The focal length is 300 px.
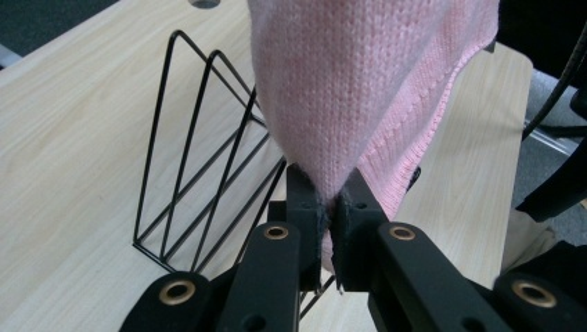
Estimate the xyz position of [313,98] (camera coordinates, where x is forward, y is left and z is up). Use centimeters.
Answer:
(8.2, -0.5, 1.8)

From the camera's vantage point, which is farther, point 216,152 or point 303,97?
point 216,152

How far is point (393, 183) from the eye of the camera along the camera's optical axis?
0.494 ft

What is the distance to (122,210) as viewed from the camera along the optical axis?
0.30 metres

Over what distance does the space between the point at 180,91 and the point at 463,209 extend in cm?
37.4

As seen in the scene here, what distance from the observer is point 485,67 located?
1.627 feet

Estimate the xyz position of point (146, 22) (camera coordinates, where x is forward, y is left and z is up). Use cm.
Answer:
(42.6, 21.1, 20.5)

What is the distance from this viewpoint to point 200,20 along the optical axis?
1.458 ft

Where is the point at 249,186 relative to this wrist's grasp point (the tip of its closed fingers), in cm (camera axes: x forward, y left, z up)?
(21.6, 5.8, -1.4)

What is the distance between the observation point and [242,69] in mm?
409

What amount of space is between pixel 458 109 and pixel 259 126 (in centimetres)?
29.3

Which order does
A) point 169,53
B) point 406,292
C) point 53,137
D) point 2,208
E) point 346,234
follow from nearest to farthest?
point 406,292
point 346,234
point 169,53
point 2,208
point 53,137

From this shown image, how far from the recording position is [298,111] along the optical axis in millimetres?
86

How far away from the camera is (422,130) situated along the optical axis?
0.453 ft

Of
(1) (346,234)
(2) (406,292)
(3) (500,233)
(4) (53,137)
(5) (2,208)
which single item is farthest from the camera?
(3) (500,233)

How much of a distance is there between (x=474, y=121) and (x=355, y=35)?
43.9 cm

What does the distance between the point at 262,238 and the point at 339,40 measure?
50 mm

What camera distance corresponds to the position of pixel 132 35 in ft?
1.35

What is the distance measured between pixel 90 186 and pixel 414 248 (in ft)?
1.09

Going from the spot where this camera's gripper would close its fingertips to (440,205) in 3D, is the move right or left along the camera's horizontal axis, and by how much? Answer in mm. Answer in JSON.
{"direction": "right", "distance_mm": 165}

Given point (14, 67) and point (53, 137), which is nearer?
point (53, 137)

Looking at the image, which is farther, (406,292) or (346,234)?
(346,234)

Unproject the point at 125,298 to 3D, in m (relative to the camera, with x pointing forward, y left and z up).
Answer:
(0.260, 0.147, -0.115)

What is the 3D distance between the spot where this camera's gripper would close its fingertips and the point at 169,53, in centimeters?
12.9

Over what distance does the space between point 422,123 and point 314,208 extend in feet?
0.24

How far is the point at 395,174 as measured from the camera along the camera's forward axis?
0.14 meters

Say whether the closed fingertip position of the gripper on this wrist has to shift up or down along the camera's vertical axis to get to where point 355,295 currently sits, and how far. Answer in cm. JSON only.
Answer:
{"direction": "down", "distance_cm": 11.8}
